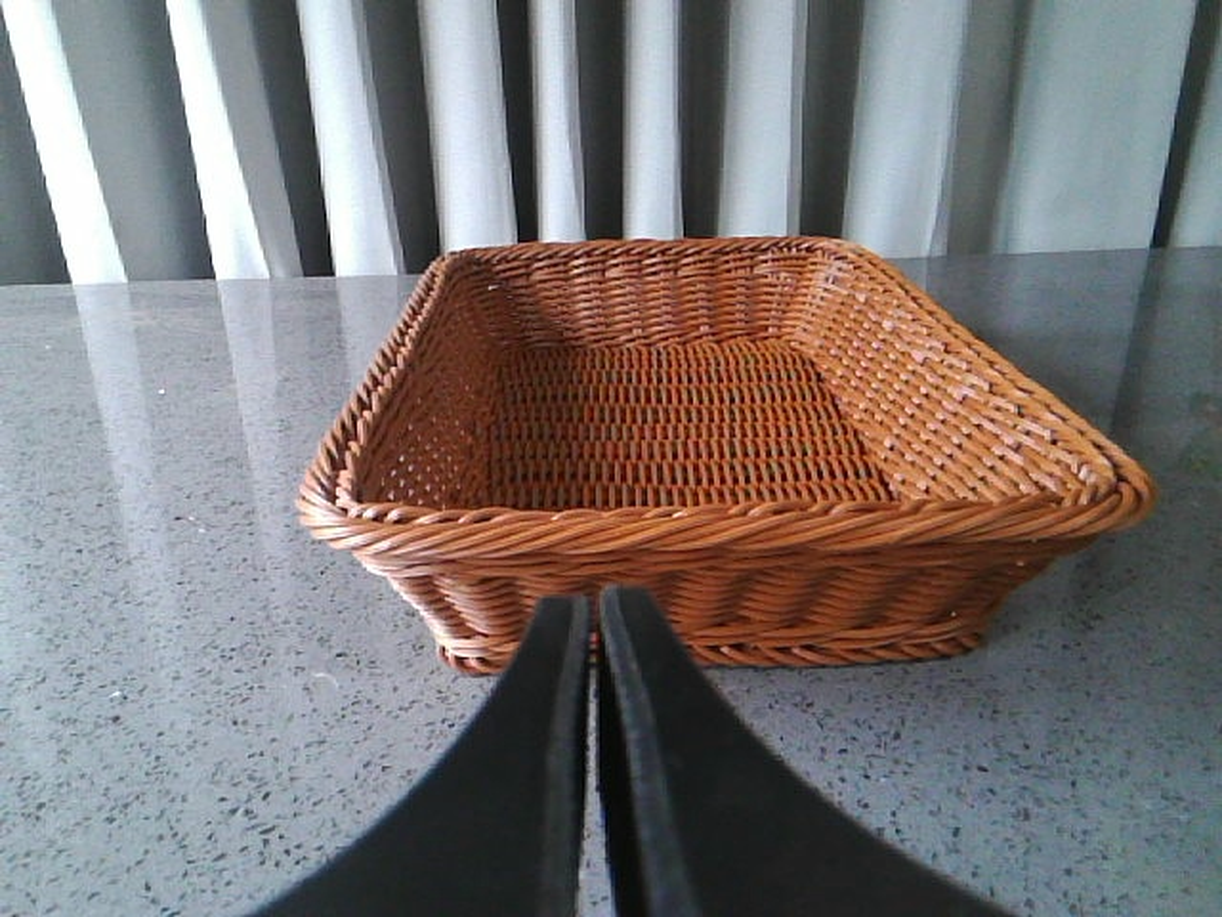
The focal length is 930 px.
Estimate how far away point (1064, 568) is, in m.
0.350
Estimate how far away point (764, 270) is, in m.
0.543
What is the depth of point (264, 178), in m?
0.719
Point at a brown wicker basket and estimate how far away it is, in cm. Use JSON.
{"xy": [749, 428], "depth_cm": 44.5}
